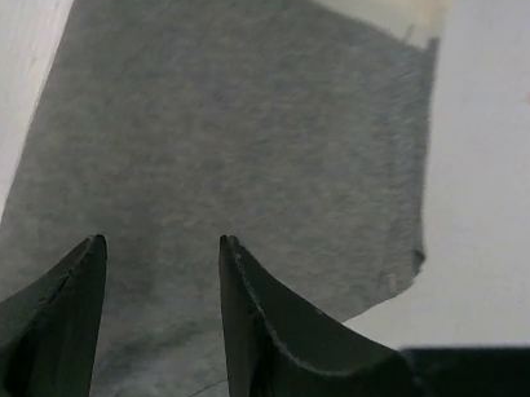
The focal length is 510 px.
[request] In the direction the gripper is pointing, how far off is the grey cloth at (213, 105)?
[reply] Estimated 7.4 cm.
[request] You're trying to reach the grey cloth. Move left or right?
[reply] Pretty sure it's right.
